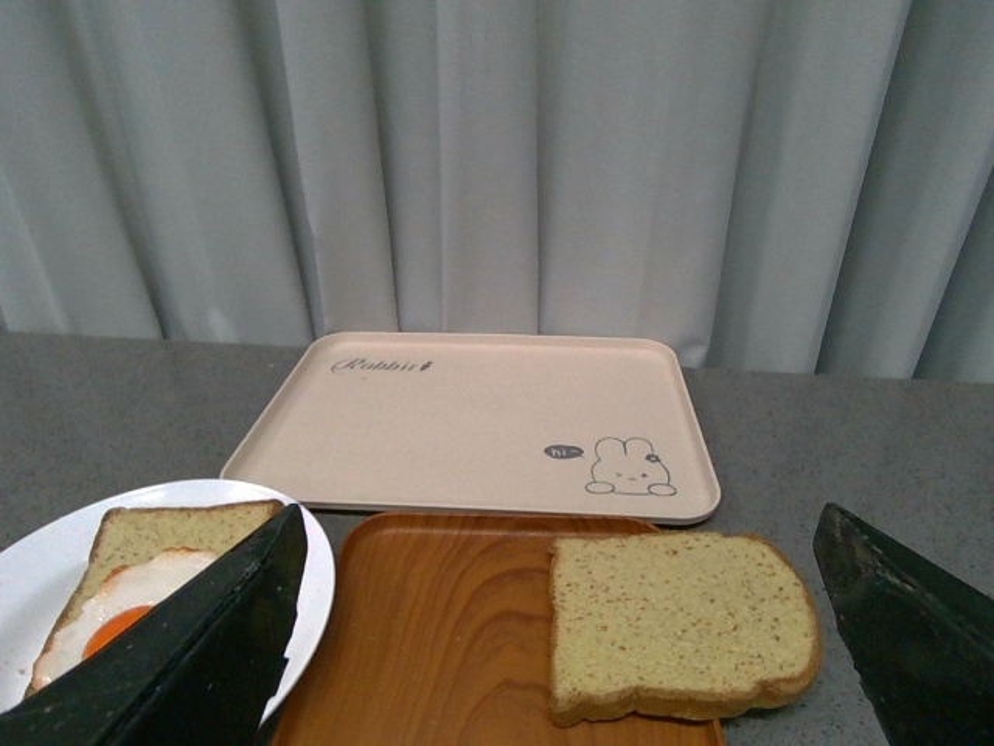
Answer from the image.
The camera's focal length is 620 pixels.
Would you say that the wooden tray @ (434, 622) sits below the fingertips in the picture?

Yes.

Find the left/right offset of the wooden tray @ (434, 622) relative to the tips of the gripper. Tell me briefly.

Estimate: 0.046 meters left.

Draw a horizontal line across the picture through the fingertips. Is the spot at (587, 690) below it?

Yes.

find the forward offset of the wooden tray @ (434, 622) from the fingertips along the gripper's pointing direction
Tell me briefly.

0.171 meters more.

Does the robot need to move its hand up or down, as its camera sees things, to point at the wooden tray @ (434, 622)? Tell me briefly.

That's a move down.

